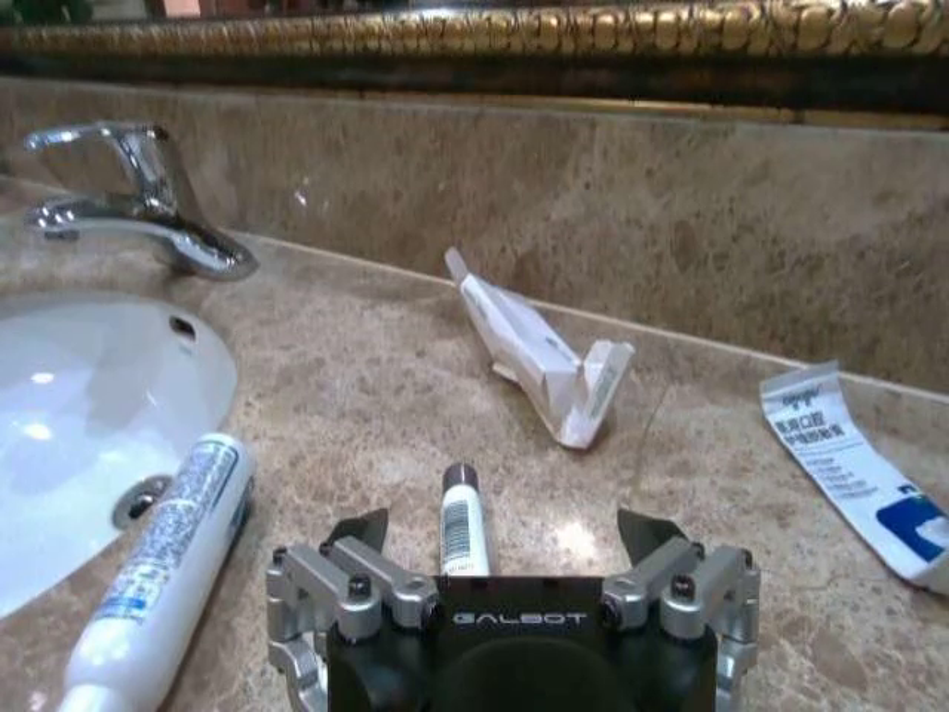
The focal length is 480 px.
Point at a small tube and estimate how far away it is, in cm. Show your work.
Location: (461, 522)
Opposite edges: (441, 521), (482, 519)
Span in the image = sqrt((482 - 441)**2 + (521 - 519)**2) = 41 px
Actual span ~ 2.1 cm
Distance = focal length * actual span / span in the image = 480 * 2.1 / 41 = 24.6 cm
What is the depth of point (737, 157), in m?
0.321
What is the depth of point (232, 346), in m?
0.418
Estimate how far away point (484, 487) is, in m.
0.289
